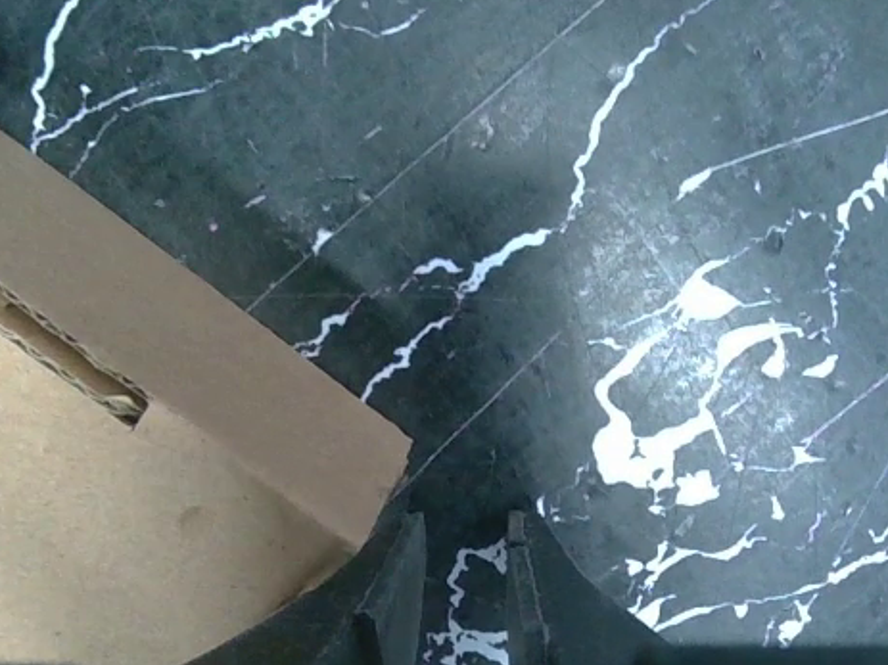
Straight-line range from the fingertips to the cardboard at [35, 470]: 0.069 meters.
